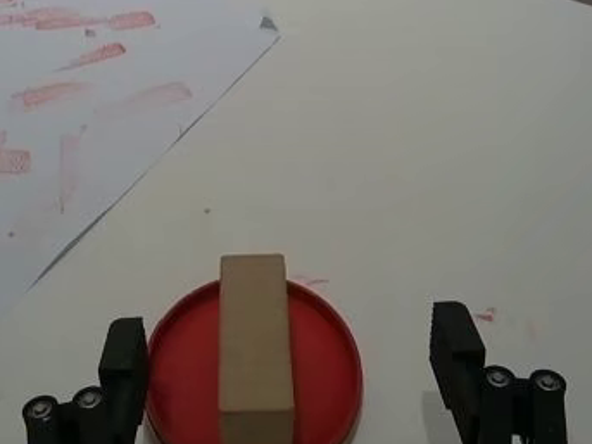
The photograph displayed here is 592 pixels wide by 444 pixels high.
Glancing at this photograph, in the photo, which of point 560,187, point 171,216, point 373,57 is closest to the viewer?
point 171,216

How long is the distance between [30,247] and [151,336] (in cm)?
6.6

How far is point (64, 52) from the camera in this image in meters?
0.304

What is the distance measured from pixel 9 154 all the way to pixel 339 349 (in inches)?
5.97

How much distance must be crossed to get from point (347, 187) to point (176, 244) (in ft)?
0.235

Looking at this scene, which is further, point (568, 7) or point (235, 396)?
point (568, 7)

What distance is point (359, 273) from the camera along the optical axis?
247 mm

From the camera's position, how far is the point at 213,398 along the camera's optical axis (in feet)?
0.664

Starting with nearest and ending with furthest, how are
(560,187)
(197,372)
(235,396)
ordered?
1. (235,396)
2. (197,372)
3. (560,187)

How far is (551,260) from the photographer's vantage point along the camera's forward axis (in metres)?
0.258

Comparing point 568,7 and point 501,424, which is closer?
point 501,424

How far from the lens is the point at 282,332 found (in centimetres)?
19.2

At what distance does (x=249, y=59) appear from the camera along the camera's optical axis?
0.312 m

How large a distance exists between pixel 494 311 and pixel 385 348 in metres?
0.043

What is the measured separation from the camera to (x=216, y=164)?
273 millimetres

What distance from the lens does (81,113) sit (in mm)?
283

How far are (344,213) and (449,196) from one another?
0.044 metres

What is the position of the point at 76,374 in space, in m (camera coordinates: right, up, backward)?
(-0.069, -0.047, -0.215)

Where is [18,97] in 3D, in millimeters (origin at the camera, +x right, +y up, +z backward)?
(-120, 54, -285)

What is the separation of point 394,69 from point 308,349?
0.154 m

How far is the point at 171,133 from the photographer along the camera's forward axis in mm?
280

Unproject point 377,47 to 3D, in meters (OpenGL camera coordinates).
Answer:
(0.039, 0.085, -0.325)

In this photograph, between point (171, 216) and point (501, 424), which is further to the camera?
point (171, 216)
